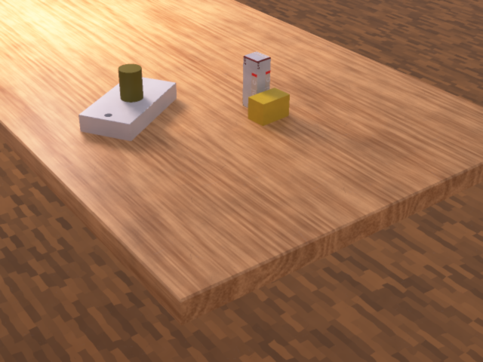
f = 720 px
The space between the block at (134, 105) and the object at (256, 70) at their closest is 91 millimeters.
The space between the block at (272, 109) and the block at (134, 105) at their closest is 110 millimeters.
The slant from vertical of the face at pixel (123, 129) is 0 degrees.
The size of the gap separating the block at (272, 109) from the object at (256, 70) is 7 millimeters.
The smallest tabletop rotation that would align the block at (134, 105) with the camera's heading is 20 degrees.
